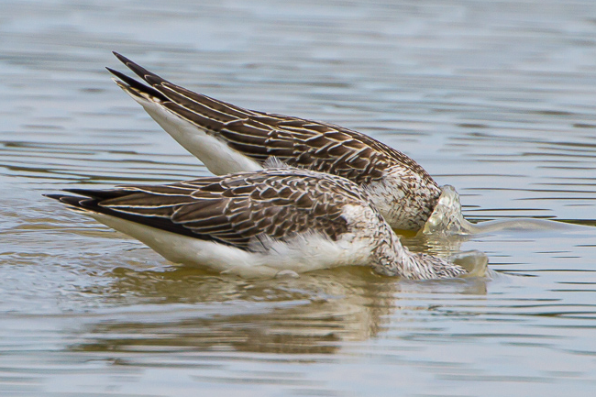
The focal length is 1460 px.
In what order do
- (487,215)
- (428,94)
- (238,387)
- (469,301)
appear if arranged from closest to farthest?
(238,387)
(469,301)
(487,215)
(428,94)

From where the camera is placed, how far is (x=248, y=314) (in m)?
9.68

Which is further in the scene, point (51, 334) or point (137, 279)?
point (137, 279)

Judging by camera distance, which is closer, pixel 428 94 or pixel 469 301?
pixel 469 301

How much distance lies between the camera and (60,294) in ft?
32.7

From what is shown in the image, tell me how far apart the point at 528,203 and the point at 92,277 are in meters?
4.51

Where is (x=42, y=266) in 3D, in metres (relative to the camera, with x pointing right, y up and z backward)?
(-1.88, -0.50, -10.76)

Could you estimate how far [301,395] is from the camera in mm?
7998

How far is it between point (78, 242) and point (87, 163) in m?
2.63

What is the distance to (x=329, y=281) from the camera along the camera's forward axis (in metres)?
10.8

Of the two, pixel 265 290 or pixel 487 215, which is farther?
pixel 487 215

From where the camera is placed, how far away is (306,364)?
8.61 metres

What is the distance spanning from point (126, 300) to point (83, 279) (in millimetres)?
679

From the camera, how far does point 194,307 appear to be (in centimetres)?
981

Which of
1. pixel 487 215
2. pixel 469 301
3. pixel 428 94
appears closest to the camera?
pixel 469 301

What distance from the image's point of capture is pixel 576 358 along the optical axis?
8.76 meters

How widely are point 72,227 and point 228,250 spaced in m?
2.00

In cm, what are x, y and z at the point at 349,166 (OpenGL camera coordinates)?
(45, 28, -1281)

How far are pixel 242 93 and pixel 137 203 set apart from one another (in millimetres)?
6622

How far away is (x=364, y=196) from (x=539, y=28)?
985 cm

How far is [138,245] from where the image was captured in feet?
38.3

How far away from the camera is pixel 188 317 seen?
376 inches

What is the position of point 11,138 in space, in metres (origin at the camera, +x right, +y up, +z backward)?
(-2.91, 0.60, -14.85)
